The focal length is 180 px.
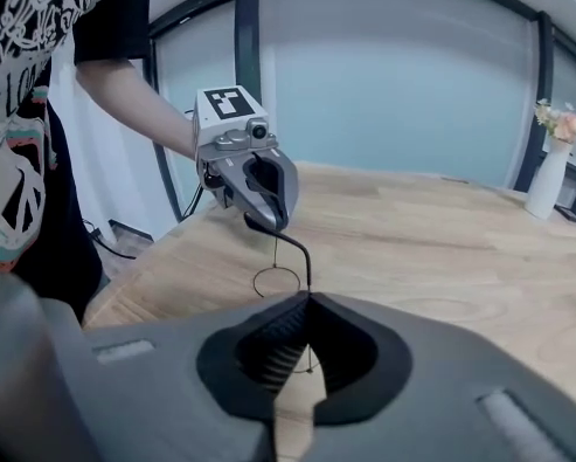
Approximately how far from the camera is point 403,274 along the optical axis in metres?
0.203

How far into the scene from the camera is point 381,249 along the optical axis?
0.801ft

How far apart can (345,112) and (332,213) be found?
756mm

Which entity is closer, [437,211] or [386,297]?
[386,297]

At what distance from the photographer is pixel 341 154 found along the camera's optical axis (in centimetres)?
91.0

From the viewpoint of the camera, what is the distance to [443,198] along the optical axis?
36.1 cm

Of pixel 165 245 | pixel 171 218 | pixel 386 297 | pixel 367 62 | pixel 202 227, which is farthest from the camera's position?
pixel 171 218

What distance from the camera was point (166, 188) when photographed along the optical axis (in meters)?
1.327

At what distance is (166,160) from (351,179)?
1467 mm

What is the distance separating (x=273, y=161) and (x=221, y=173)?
6.6 cm

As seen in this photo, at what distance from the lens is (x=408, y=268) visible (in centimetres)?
21.0

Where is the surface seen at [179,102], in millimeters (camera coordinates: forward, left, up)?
(1007, 834, 909)

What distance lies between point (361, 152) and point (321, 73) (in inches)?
19.05

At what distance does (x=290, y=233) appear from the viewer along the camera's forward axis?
291 mm

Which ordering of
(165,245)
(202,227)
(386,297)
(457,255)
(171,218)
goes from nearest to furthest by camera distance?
(386,297) → (457,255) → (165,245) → (202,227) → (171,218)

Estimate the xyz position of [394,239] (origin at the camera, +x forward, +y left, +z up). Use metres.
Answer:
(0.259, -0.172, -0.017)

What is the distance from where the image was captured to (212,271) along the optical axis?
22.9cm

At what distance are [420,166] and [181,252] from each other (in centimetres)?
111.4

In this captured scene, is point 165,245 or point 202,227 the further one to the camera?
point 202,227

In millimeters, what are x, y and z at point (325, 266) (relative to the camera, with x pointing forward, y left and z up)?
(230, -49, -47)

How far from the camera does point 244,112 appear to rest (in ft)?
0.610

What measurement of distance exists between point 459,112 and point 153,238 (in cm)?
227.4

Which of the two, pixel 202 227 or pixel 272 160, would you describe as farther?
pixel 202 227
